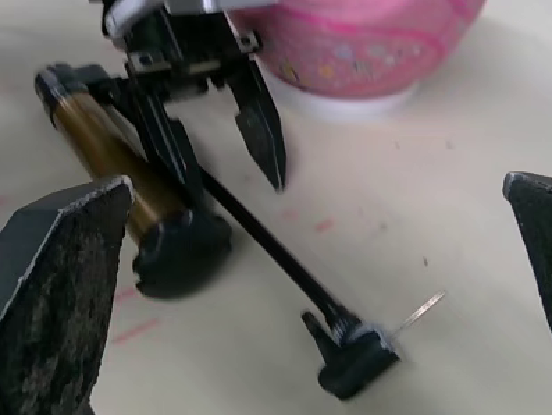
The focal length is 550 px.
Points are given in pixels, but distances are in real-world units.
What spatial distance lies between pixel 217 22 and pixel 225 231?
111mm

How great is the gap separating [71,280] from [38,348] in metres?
0.011

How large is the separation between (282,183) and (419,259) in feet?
0.271

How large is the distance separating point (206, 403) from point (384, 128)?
0.669 feet

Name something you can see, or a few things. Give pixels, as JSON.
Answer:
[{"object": "short metal needle", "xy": [421, 311]}]

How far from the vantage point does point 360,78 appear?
1.040ft

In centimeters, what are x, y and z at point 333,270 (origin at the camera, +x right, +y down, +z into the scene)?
(2.7, 2.9, 26.1)

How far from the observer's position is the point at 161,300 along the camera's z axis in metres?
0.244

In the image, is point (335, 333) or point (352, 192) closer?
point (335, 333)

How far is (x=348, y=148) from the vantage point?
1.075 feet

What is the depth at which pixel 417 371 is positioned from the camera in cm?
22.6

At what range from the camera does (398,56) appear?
298 millimetres

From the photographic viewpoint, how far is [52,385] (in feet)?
0.226

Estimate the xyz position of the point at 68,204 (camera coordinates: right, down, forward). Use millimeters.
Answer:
(-29, -1, 76)

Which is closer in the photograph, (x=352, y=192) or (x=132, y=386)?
(x=132, y=386)

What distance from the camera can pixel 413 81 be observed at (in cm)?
32.9

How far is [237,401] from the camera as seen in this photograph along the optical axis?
215 millimetres
